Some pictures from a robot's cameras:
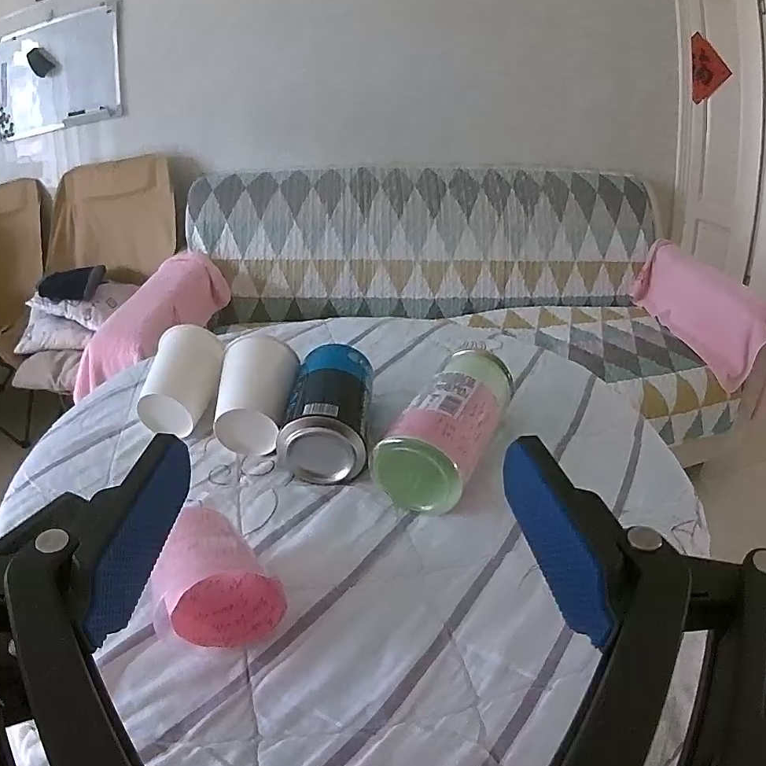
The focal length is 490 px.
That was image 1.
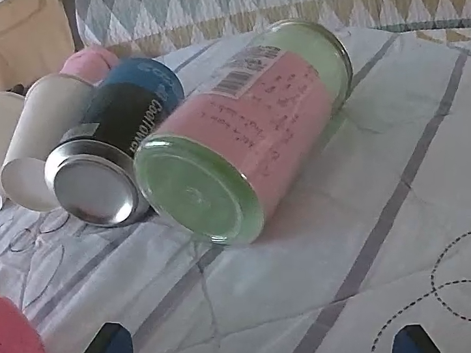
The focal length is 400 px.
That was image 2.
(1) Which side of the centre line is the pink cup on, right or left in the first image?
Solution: Left.
